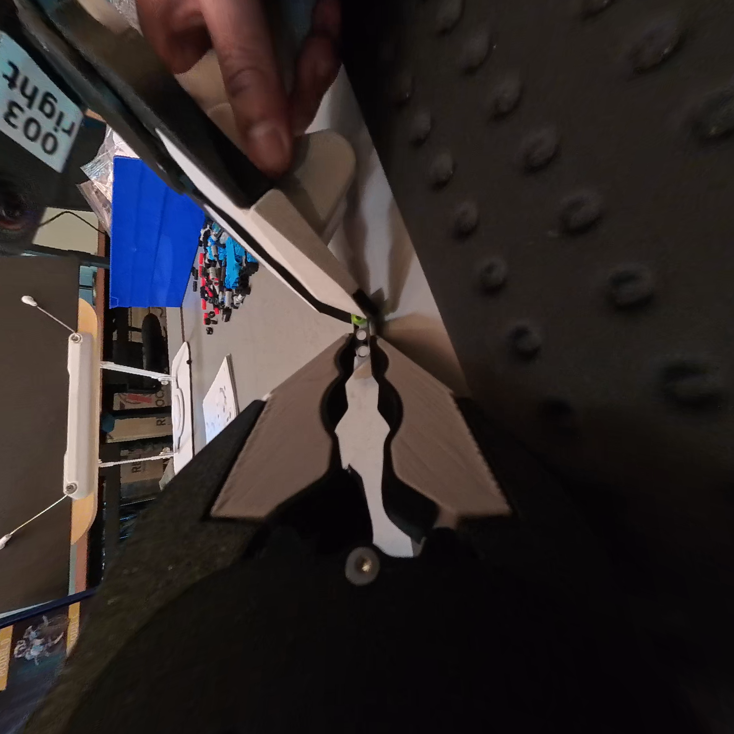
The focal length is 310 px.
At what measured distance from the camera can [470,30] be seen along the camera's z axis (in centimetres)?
9.5

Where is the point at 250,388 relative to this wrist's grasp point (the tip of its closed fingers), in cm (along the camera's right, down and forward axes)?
(-11.0, 3.5, 14.1)

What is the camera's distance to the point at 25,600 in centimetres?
34.9

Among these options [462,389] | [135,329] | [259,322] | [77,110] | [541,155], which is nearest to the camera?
[541,155]

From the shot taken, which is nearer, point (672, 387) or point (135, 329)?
point (672, 387)

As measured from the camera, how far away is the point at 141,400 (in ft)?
9.12

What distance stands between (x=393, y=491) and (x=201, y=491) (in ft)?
0.14

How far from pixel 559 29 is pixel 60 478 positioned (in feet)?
1.87

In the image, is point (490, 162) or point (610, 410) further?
point (490, 162)

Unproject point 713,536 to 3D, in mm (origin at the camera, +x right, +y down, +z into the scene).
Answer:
(62, 31, 55)

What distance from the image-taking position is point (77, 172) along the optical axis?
1250mm

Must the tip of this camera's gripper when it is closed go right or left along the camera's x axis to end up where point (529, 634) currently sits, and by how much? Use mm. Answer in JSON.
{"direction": "right", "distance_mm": 23}

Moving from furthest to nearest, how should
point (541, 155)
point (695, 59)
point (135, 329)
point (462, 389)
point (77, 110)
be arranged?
point (135, 329) > point (77, 110) > point (462, 389) > point (541, 155) > point (695, 59)

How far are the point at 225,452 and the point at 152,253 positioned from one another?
1.649 feet

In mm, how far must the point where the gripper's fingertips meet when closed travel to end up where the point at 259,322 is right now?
163

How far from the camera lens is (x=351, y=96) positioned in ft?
0.57

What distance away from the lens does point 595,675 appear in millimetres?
41

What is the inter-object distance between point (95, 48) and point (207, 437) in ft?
1.26

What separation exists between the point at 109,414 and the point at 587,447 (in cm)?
232.2

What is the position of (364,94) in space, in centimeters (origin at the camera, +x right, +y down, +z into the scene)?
(-0.1, -12.0, 13.6)

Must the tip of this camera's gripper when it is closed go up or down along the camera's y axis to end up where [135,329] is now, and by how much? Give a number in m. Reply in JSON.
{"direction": "up", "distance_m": 0.298}

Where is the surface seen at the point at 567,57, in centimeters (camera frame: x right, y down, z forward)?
(4.8, -7.5, 7.4)

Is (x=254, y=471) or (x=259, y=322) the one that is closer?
(x=254, y=471)

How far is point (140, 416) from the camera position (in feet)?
6.02

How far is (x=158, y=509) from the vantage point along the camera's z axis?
6.4 cm

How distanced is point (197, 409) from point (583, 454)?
502 mm

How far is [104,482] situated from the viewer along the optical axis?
4.603ft
